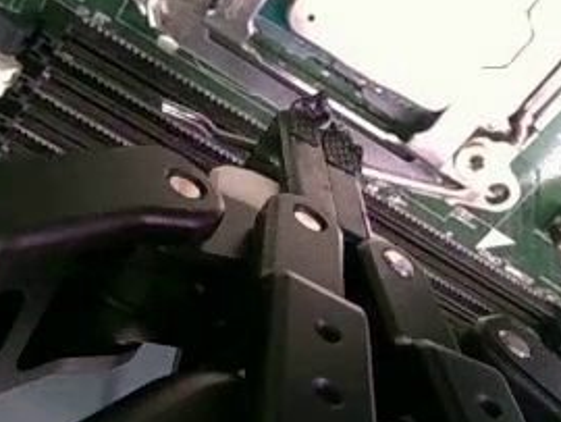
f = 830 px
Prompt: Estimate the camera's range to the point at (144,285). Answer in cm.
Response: Estimated at 10.9 centimetres.

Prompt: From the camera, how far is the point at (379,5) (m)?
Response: Close to 0.155 metres.

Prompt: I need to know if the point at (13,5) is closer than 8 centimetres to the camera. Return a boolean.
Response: false

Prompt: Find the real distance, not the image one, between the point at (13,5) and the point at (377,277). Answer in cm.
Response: ~9.5 centimetres

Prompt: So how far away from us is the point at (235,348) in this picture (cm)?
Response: 10.0 centimetres from the camera.

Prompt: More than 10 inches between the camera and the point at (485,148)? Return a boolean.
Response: false

